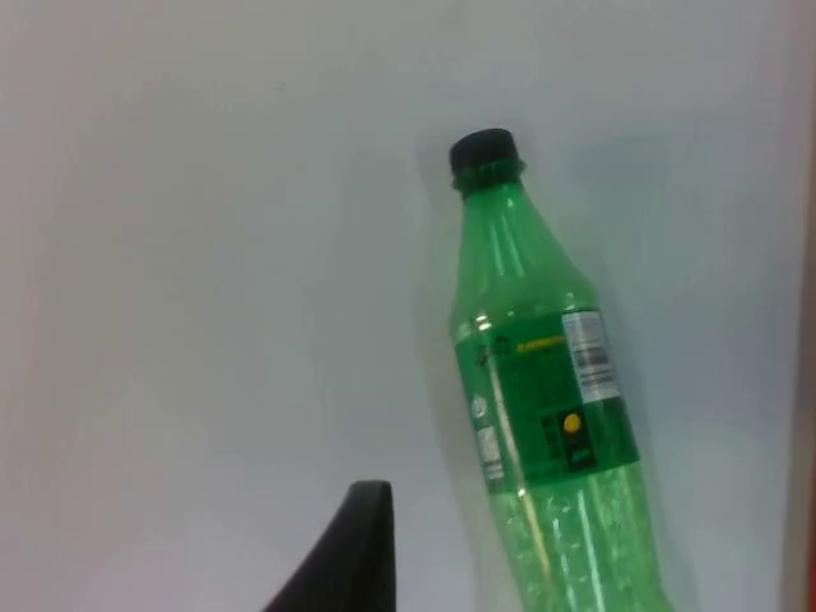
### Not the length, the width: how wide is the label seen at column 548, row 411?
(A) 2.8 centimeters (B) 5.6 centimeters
B

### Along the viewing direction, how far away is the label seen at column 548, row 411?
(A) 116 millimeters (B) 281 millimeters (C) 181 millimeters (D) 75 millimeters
B

